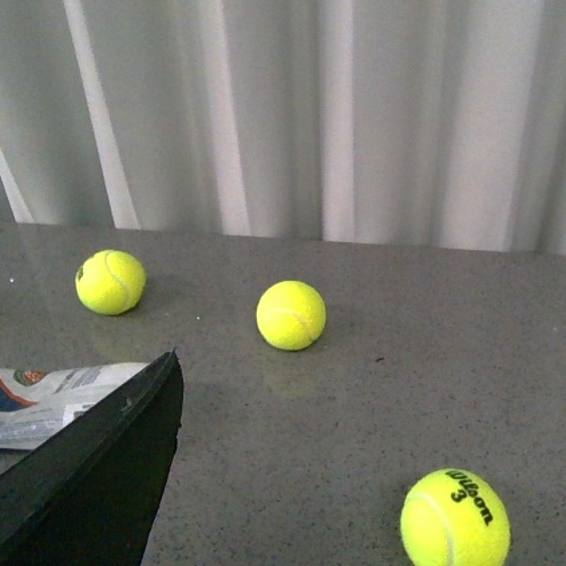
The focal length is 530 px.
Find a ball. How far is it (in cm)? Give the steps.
Pixel: (454, 525)
Endpoints: (402, 517), (506, 517)
Size in the image = 506 - 402 = 104 px
True size ≈ 6.4 cm
Distance from the camera = focal length * true size / size in the image = 530 * 6.4 / 104 = 32.6 cm
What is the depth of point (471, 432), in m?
0.445
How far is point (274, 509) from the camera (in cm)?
38.1
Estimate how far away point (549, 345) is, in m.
0.545
